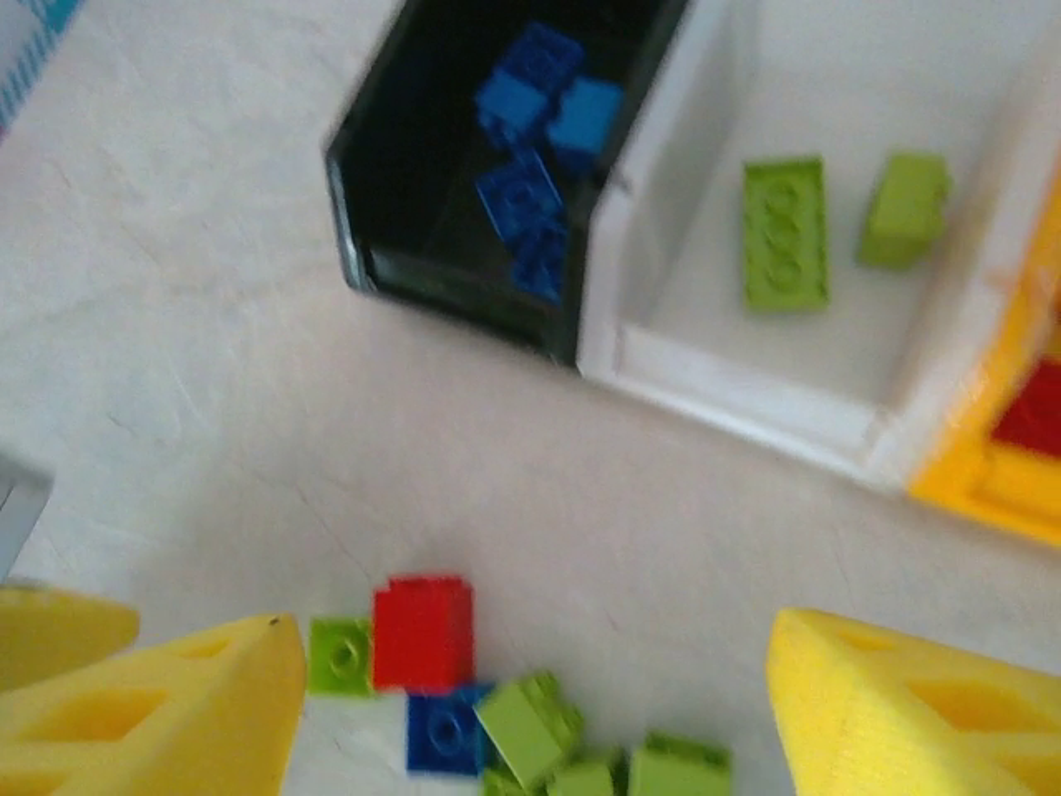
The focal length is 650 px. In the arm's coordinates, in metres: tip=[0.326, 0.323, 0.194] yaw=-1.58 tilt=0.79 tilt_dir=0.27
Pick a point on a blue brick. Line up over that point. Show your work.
Blue brick: at (448, 742)
Where the gripper would land: (655, 613)
Offset right in the picture ≈ -0.081 m
Offset up in the picture ≈ -0.048 m
Picture right, in the arm's axes = (cos(yaw), sin(yaw)) = (cos(-1.58), sin(-1.58)) = (-0.009, -1.000)
Picture up, in the arm's axes = (-sin(yaw), cos(yaw)) = (1.000, -0.009)
Move = offset right × picture right + offset up × picture up = -0.081 × (-0.009, -1.000) + (-0.048) × (1.000, -0.009) = (-0.047, 0.081) m
Goal = tip + move = (0.326, 0.323) + (-0.047, 0.081) = (0.279, 0.404) m
Distance to move = √((-0.047)² + 0.081²) = 0.094 m
Lined up before the move (within 0.02 m)? 0.094 ≥ 0.02, so no
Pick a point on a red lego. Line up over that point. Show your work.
Red lego: at (421, 614)
Where the gripper would land: (655, 613)
Offset right in the picture ≈ -0.087 m
Offset up in the picture ≈ 0.000 m
Picture right, in the arm's axes = (cos(yaw), sin(yaw)) = (cos(-1.58), sin(-1.58)) = (-0.009, -1.000)
Picture up, in the arm's axes = (-sin(yaw), cos(yaw)) = (1.000, -0.009)
Move = offset right × picture right + offset up × picture up = -0.087 × (-0.009, -1.000) + 0.000 × (1.000, -0.009) = (0.001, 0.087) m
Goal = tip + move = (0.326, 0.323) + (0.001, 0.087) = (0.327, 0.410) m
Distance to move = √(0.001² + 0.087²) = 0.087 m
Lined up before the move (within 0.02 m)? 0.087 ≥ 0.02, so no
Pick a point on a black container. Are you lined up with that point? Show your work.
Black container: at (410, 150)
Where the gripper would land: (655, 613)
Offset right in the picture ≈ -0.092 m
Offset up in the picture ≈ 0.203 m
Picture right, in the arm's axes = (cos(yaw), sin(yaw)) = (cos(-1.58), sin(-1.58)) = (-0.009, -1.000)
Picture up, in the arm's axes = (-sin(yaw), cos(yaw)) = (1.000, -0.009)
Move = offset right × picture right + offset up × picture up = -0.092 × (-0.009, -1.000) + 0.203 × (1.000, -0.009) = (0.204, 0.090) m
Goal = tip + move = (0.326, 0.323) + (0.204, 0.090) = (0.530, 0.413) m
Distance to move = √(0.204² + 0.090²) = 0.223 m
Lined up (within 0.02 m)? 0.223 ≥ 0.02, so no
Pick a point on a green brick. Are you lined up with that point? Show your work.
Green brick: at (786, 239)
Where the gripper would land: (655, 613)
Offset right in the picture ≈ 0.065 m
Offset up in the picture ≈ 0.145 m
Picture right, in the arm's axes = (cos(yaw), sin(yaw)) = (cos(-1.58), sin(-1.58)) = (-0.009, -1.000)
Picture up, in the arm's axes = (-sin(yaw), cos(yaw)) = (1.000, -0.009)
Move = offset right × picture right + offset up × picture up = 0.065 × (-0.009, -1.000) + 0.145 × (1.000, -0.009) = (0.144, -0.066) m
Goal = tip + move = (0.326, 0.323) + (0.144, -0.066) = (0.470, 0.257) m
Distance to move = √(0.144² + (-0.066)²) = 0.158 m
Lined up (within 0.02 m)? 0.158 ≥ 0.02, so no
